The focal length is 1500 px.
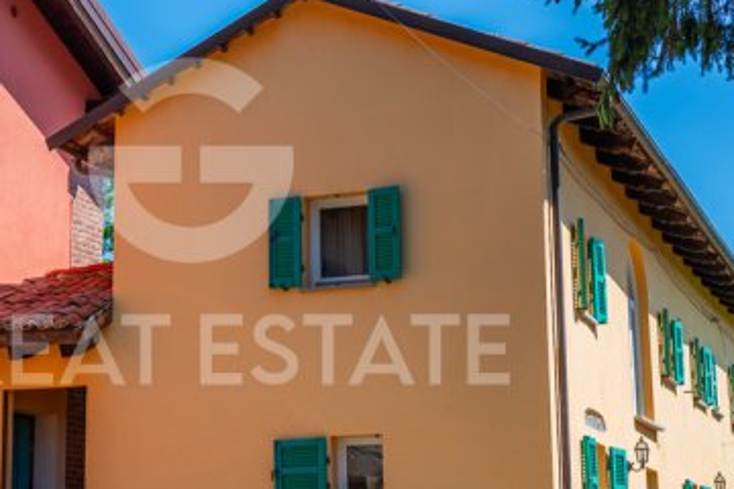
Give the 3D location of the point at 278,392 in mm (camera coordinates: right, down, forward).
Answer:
(-856, 1424, 14497)

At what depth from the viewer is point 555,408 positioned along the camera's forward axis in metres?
13.7

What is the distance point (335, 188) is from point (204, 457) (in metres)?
2.92

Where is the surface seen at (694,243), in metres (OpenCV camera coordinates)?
(4.19, -0.02, 20.03)

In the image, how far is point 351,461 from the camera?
47.2 ft

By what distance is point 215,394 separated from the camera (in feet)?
48.2

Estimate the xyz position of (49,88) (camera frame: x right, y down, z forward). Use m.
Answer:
(-3.69, -1.82, 17.24)

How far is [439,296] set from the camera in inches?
554

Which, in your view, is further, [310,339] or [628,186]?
[628,186]

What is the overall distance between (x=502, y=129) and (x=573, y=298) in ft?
5.80

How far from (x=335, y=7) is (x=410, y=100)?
4.35 feet

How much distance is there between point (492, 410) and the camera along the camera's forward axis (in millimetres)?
13732

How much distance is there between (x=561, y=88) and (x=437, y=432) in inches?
135

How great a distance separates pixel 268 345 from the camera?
1466 cm

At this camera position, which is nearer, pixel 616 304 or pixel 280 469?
pixel 280 469

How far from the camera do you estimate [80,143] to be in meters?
16.1

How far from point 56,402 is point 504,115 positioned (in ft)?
19.3

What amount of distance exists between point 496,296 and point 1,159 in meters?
5.82

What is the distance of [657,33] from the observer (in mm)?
9149

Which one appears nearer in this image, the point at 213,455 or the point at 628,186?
the point at 213,455

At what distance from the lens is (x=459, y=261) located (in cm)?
1406
